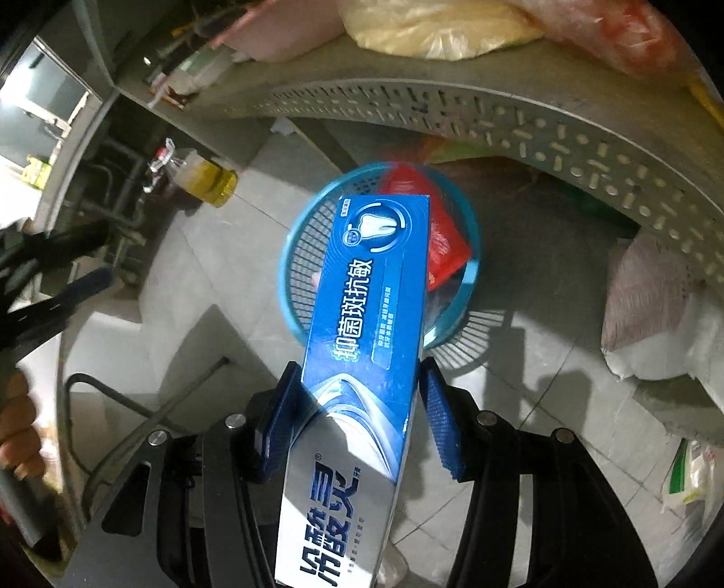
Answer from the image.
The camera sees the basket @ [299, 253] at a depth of 14.8 in.
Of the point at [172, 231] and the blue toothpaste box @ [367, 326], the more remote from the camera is the point at [172, 231].
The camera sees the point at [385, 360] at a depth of 3.8 in.
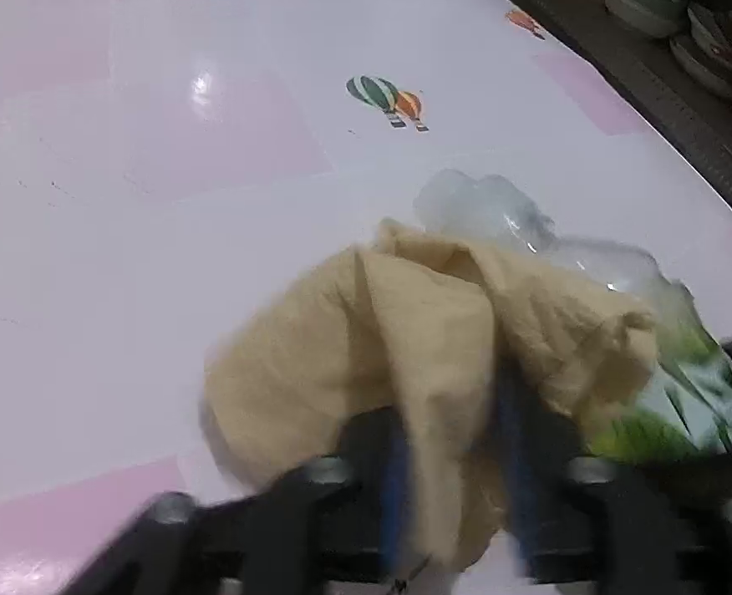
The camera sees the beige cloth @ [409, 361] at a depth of 4.3 in.
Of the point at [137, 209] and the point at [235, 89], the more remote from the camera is the point at [235, 89].
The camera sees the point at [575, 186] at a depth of 10.4 in.
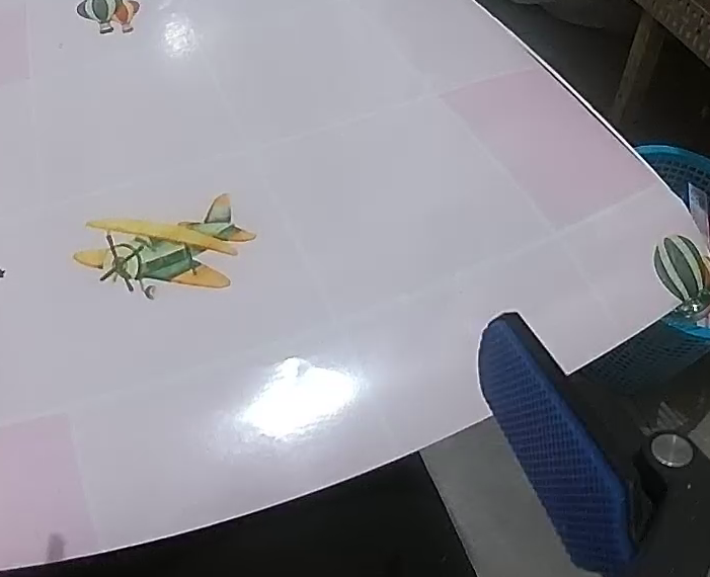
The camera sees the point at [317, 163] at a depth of 10.6 in.
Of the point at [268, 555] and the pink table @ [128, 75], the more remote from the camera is the pink table @ [128, 75].
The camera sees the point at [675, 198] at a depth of 10.5 in.
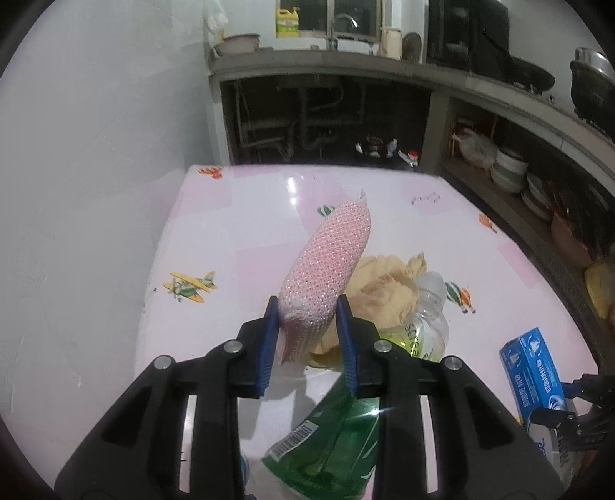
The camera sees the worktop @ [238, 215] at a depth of 14.2 in.
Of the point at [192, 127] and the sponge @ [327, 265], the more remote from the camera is the point at [192, 127].
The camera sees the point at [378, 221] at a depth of 14.0 in.
